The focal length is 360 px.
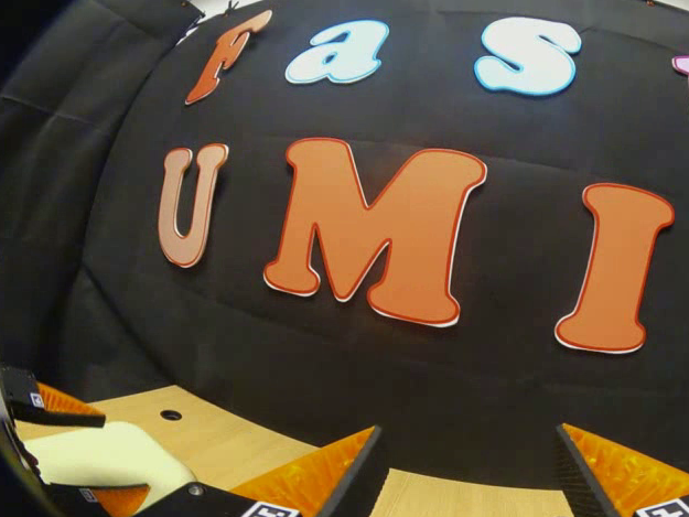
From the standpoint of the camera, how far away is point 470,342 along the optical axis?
48.7 centimetres

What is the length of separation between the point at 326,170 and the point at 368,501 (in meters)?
0.549

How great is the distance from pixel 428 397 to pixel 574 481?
471 millimetres

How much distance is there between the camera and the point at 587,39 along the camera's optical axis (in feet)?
1.357

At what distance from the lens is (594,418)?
404 millimetres

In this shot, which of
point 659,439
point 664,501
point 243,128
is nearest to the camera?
point 664,501

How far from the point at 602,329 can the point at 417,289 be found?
28.9 cm

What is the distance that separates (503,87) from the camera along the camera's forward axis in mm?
478

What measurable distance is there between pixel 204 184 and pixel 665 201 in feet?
2.803

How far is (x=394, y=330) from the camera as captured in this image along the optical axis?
0.537m

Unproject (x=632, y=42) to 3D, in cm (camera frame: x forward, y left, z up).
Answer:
(37.2, -46.3, 48.5)

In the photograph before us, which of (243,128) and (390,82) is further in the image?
(243,128)

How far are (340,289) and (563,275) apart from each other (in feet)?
1.134

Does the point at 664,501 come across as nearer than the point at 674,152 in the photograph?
Yes

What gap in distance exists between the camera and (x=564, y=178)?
43.1 cm

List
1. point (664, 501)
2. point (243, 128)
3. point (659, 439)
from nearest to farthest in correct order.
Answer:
point (664, 501) → point (659, 439) → point (243, 128)

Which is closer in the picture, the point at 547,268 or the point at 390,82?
the point at 547,268

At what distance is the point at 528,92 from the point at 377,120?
0.256 m

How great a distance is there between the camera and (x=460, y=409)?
49.9 centimetres

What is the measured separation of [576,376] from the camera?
1.375 ft

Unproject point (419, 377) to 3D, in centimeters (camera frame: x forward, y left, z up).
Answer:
(52.4, -10.9, -21.3)

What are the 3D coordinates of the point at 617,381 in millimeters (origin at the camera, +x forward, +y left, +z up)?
(389, -400, -220)

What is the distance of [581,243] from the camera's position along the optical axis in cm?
41.9
